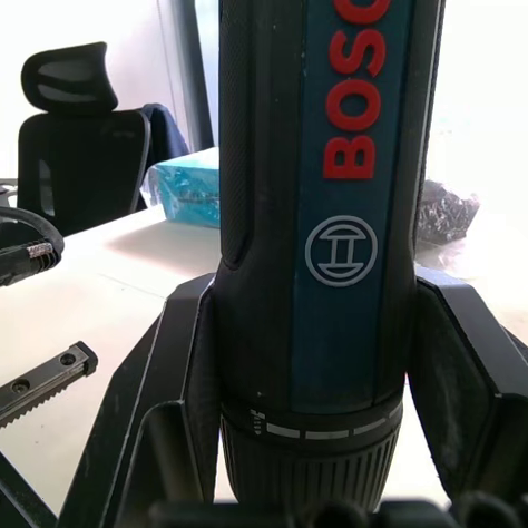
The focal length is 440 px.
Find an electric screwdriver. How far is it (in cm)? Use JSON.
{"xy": [326, 89], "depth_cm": 6.1}
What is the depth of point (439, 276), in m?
0.08
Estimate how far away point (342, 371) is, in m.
0.07
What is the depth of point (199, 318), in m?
0.07
